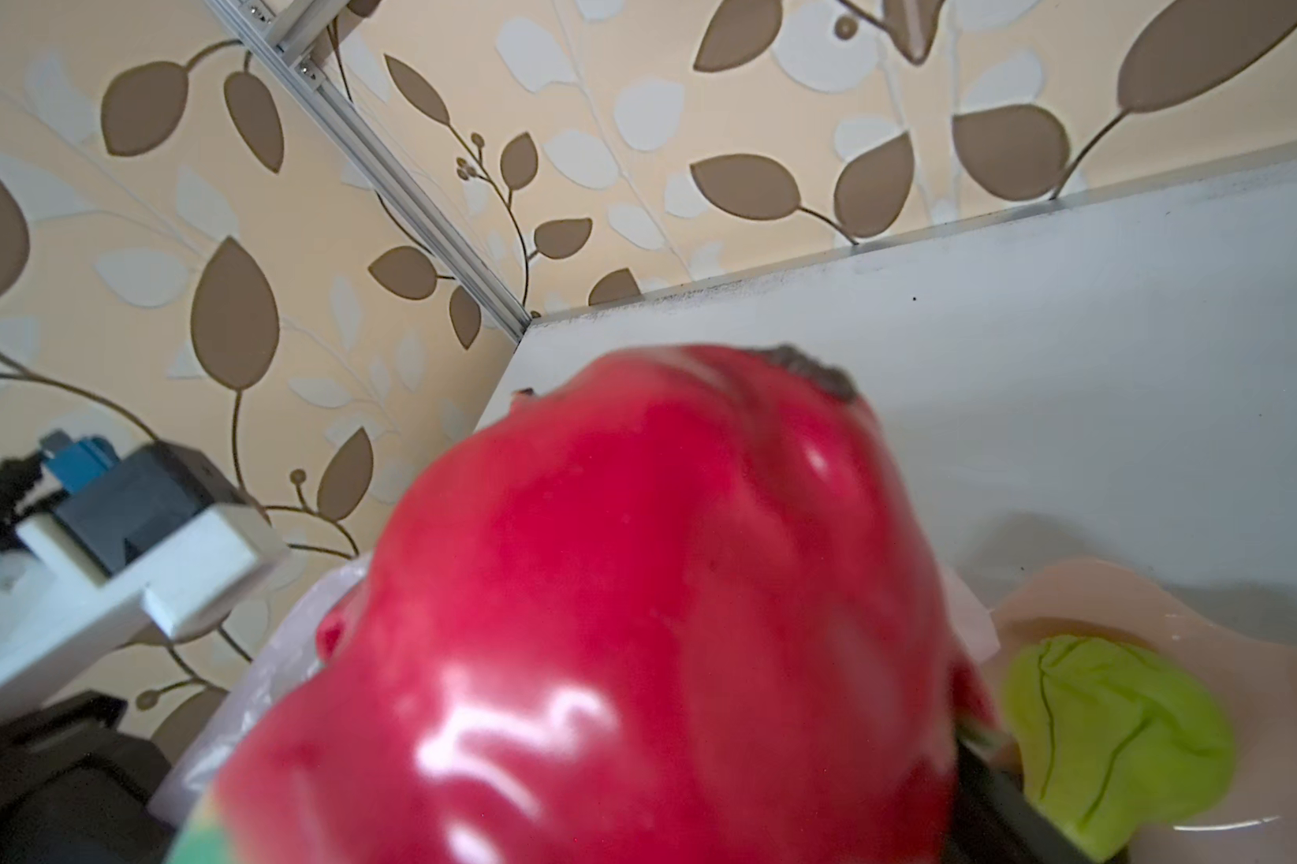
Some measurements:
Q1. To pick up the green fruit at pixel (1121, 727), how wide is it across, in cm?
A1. About 6.9 centimetres

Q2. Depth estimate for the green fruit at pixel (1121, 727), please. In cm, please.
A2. About 19.1 centimetres

